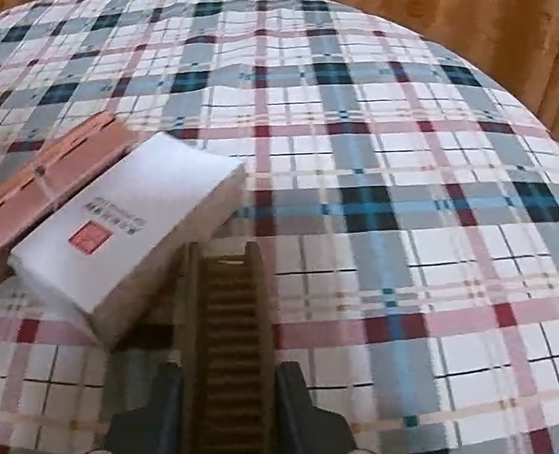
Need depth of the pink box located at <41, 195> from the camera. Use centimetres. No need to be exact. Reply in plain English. Its depth is about 13 centimetres.
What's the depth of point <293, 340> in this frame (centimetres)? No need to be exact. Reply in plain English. About 14 centimetres.
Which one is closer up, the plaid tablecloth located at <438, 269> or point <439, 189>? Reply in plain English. Should be the plaid tablecloth located at <438, 269>.
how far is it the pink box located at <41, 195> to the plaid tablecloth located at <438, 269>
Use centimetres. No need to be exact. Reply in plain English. roughly 14 centimetres
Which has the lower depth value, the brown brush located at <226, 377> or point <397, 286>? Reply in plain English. Pretty sure it's the brown brush located at <226, 377>.
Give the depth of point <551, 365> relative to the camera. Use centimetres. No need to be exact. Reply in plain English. 12 centimetres or so.
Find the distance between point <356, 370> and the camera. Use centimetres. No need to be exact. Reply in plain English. Estimated at 13 centimetres.
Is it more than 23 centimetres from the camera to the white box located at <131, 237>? No
